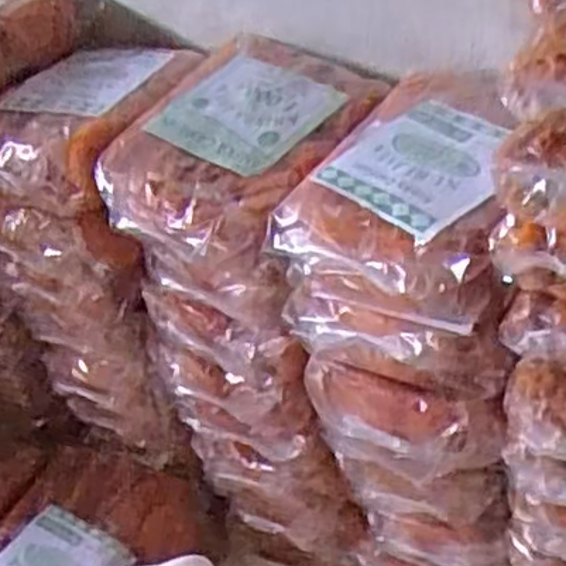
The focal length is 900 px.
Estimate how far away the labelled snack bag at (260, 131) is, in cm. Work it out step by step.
Endpoints: (298, 48), (141, 241)
Physical size ≈ 16.6 cm
Apparent size = √((298 − 141)² + (241 − 48)²) = 249 px
Distance = focal length × physical size ÷ apparent size = 900 × 16.6 ÷ 249 = 60.0 cm
